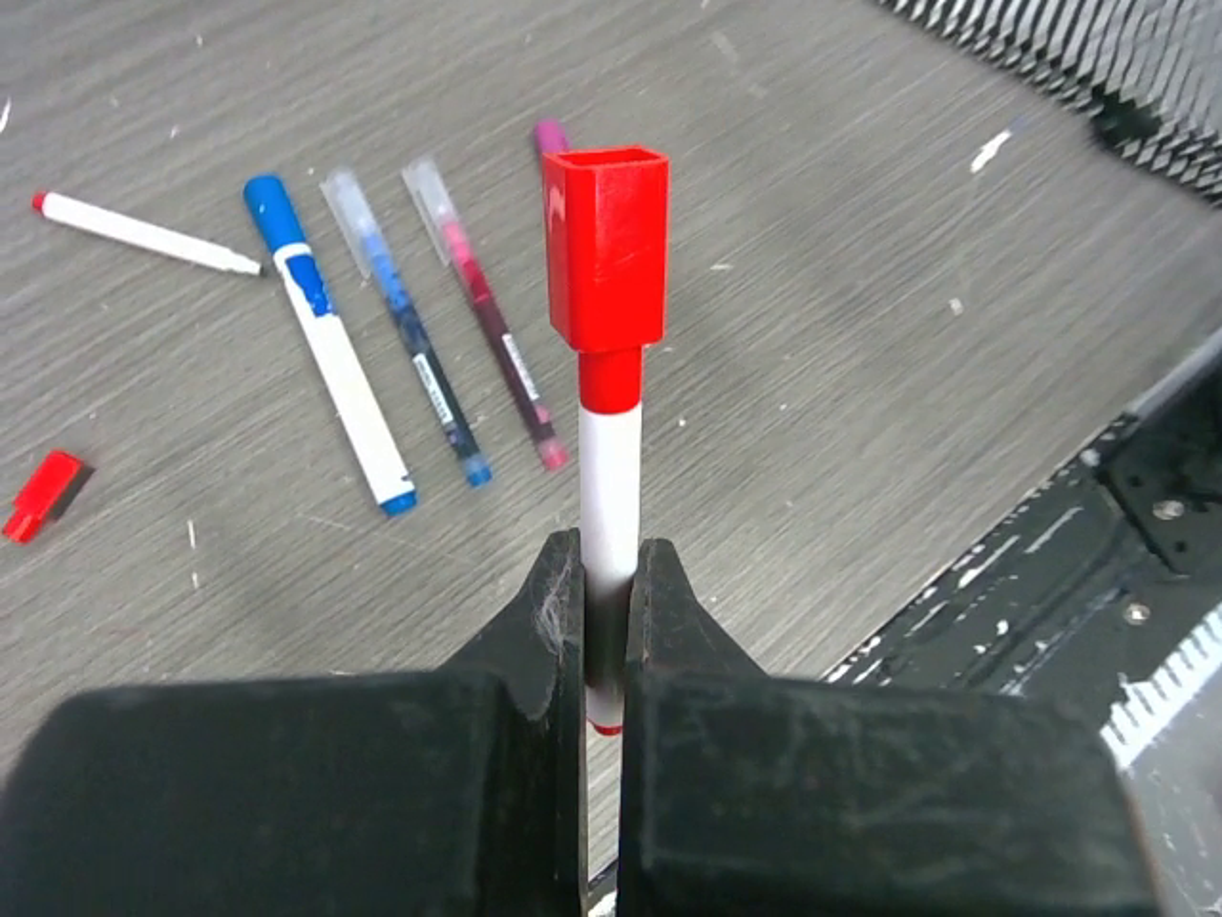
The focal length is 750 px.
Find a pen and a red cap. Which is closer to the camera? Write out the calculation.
Pen: pixel (346, 199), depth ≈ 30.4 cm
Red cap: pixel (604, 195), depth ≈ 8.8 cm
Depths: 8.8 < 30.4
Answer: red cap
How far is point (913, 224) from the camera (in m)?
0.37
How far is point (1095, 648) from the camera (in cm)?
35.6
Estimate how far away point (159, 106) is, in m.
0.30
